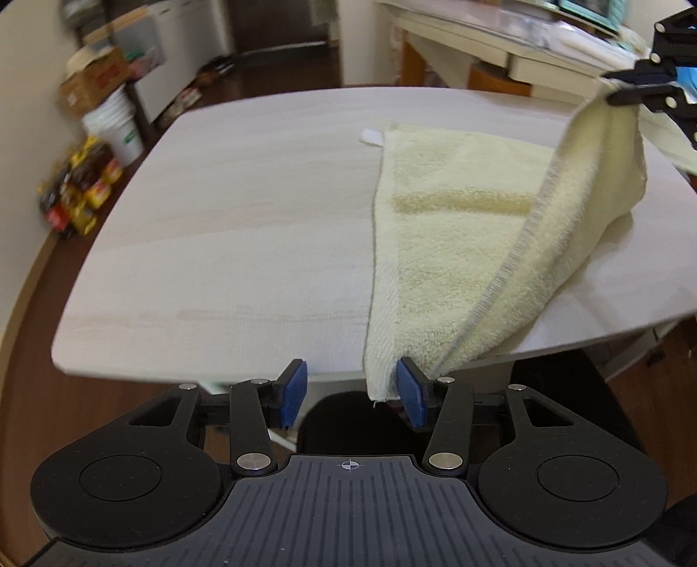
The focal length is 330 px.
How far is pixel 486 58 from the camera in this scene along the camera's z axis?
366mm

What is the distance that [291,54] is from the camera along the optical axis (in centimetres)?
240.0

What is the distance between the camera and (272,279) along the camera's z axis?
211 millimetres

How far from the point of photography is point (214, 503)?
0.149ft

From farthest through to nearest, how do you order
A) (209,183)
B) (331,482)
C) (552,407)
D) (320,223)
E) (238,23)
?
(238,23) → (209,183) → (320,223) → (552,407) → (331,482)

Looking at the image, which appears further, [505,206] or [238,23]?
[238,23]

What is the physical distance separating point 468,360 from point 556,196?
0.110 metres

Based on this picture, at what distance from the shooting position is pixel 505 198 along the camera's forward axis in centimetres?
23.7

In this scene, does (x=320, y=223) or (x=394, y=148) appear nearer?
(x=320, y=223)

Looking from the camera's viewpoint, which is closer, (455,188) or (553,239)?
(553,239)

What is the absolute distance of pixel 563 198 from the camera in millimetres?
157

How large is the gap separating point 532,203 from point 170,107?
235.7cm

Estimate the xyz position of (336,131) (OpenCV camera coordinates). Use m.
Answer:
(-0.013, -0.163, 0.316)

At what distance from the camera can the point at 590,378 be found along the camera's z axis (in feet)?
0.960

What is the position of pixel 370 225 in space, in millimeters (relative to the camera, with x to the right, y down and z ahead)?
(16, -44, 232)

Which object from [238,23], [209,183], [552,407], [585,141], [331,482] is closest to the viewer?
[331,482]

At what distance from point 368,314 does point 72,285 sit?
1.506 m

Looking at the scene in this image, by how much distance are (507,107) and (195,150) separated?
0.406m

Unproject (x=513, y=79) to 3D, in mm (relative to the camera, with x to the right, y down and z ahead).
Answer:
(252, -316, 376)

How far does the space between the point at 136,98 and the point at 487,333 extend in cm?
218.0

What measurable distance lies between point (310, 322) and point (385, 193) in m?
0.122

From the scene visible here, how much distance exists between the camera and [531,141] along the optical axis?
30.3 cm

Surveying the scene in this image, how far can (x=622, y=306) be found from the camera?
7.06 inches
